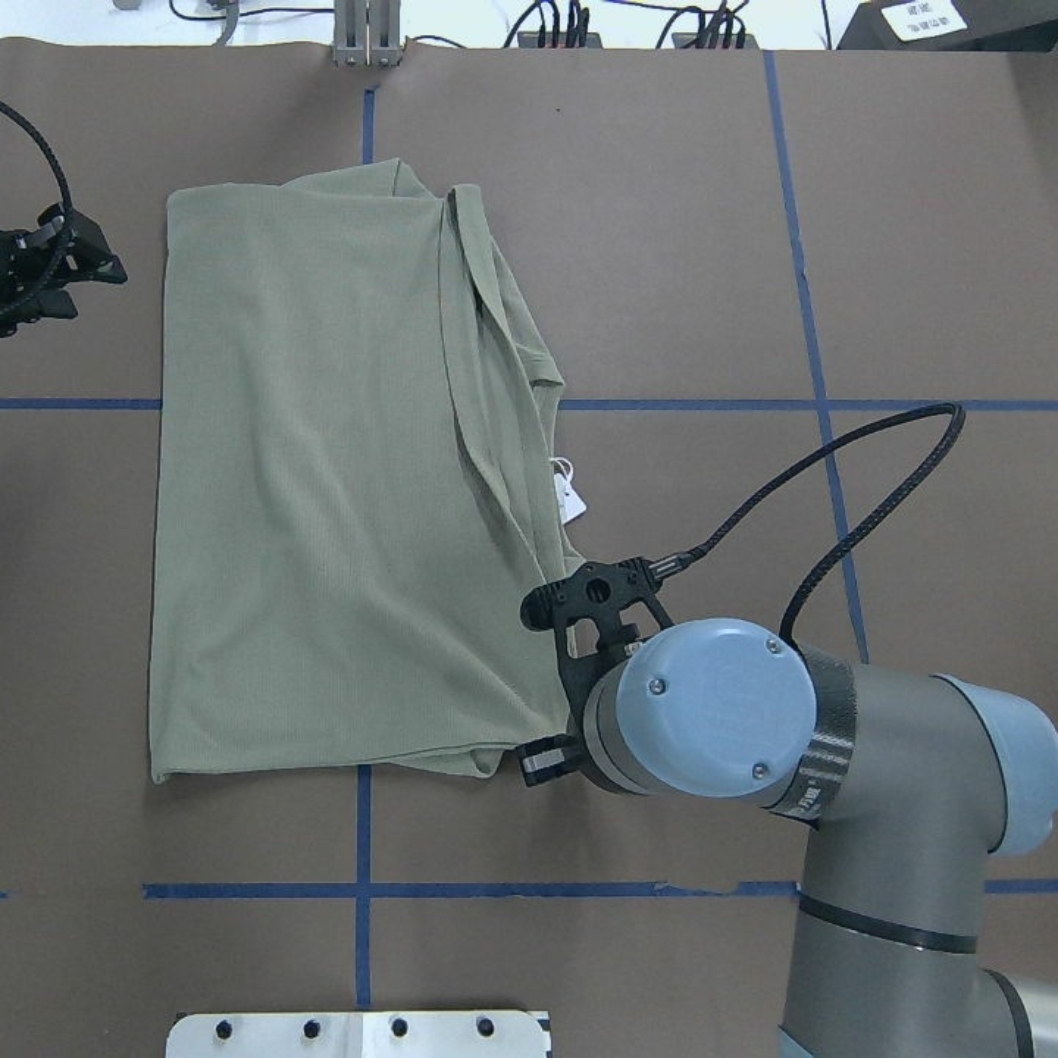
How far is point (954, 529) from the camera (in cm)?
86.0
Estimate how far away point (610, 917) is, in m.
0.76
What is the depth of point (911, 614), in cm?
83.4
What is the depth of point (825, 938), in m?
0.46
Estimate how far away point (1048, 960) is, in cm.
74.6
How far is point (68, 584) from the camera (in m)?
0.84
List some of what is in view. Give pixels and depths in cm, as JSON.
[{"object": "olive green long-sleeve shirt", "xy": [356, 393], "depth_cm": 88.9}, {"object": "aluminium frame post", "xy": [365, 33], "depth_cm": 99.2}]
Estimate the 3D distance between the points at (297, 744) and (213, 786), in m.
0.07
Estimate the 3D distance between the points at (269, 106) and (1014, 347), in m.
0.73
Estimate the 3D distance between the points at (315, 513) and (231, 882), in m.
0.29
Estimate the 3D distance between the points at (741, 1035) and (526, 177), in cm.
75.0
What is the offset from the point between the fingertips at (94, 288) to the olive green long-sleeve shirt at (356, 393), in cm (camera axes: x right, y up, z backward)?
19.3, -6.3, -11.6
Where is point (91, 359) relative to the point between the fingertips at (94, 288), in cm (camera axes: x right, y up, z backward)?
-4.2, -3.1, -13.5
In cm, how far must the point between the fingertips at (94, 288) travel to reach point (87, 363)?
14.5
